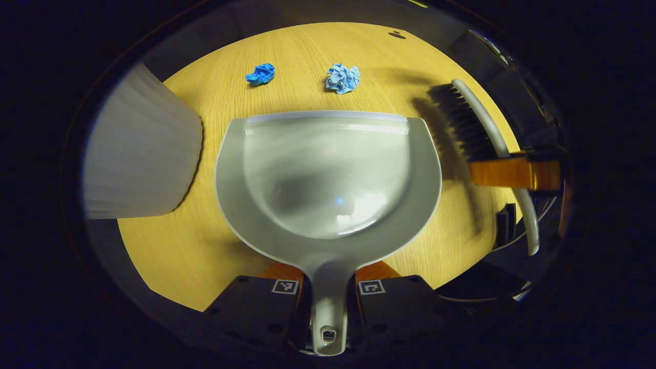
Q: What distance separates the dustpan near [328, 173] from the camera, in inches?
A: Somewhere near 5.9 inches.
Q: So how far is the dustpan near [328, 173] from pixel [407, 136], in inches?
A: I get 3.7 inches.
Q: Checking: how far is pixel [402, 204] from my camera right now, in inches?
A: Approximately 5.6 inches.
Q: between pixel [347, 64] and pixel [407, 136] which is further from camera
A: It's pixel [347, 64].
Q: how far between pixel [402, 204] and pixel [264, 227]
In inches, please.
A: Around 5.0 inches.
